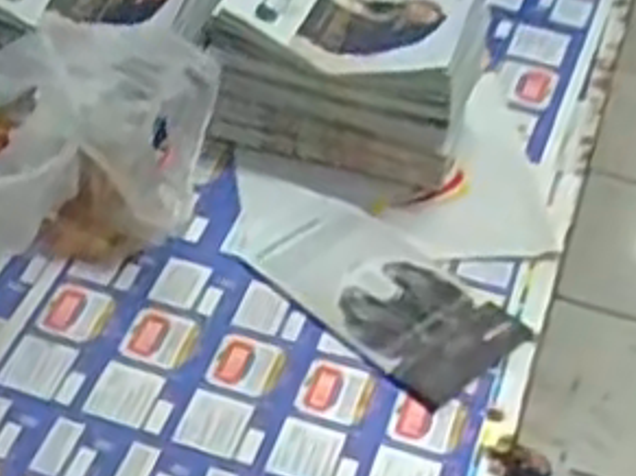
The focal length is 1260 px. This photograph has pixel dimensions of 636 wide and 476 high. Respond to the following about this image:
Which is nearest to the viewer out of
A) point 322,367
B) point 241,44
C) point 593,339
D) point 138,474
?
point 138,474

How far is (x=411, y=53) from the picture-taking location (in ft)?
2.955

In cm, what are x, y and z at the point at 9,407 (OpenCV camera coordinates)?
(-18.9, 10.4, 76.2)

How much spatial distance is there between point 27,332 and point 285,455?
18.9cm

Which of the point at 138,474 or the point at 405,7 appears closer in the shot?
the point at 138,474

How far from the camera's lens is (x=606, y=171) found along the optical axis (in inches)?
78.82

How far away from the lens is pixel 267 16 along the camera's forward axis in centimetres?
93.0

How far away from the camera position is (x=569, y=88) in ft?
3.507

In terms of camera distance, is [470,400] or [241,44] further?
[241,44]

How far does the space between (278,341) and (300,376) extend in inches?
1.27

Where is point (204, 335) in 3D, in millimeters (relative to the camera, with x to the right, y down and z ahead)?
(-75, 64, 822)

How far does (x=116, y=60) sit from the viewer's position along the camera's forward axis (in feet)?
2.686

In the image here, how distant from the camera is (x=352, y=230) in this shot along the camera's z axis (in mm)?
888

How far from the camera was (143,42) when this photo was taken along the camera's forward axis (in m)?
0.807

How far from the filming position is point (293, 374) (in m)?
0.800

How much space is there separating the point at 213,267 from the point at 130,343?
9.3 centimetres

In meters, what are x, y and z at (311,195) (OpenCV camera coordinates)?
(-0.005, -0.031, 0.928)

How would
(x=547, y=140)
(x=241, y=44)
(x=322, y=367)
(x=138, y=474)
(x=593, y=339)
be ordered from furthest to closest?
(x=593, y=339)
(x=547, y=140)
(x=241, y=44)
(x=322, y=367)
(x=138, y=474)

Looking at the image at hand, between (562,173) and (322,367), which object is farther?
(562,173)

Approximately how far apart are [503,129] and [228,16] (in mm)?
260

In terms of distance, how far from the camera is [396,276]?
2.831 feet

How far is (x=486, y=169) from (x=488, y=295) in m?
0.154

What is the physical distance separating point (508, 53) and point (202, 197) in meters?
0.328
